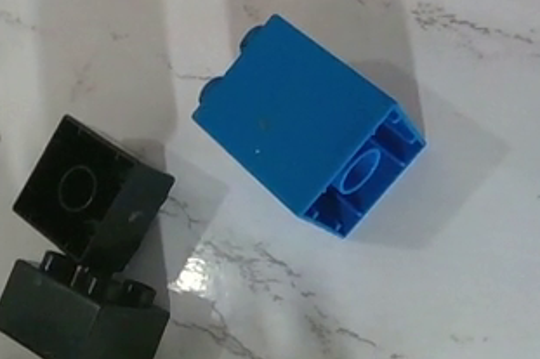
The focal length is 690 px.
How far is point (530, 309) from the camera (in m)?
0.15
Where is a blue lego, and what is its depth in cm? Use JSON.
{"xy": [313, 129], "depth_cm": 14.7}
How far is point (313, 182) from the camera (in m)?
0.14
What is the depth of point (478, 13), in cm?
16.9
